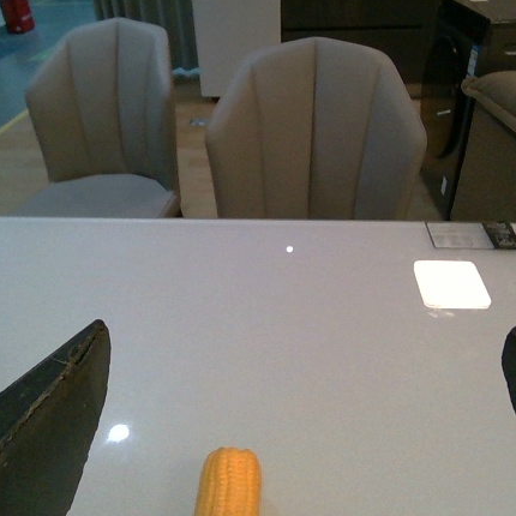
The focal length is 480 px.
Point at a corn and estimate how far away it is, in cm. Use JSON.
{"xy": [228, 484], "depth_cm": 35.4}
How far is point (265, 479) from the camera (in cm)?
42.5
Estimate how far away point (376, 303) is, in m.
0.636
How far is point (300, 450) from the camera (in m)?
0.453
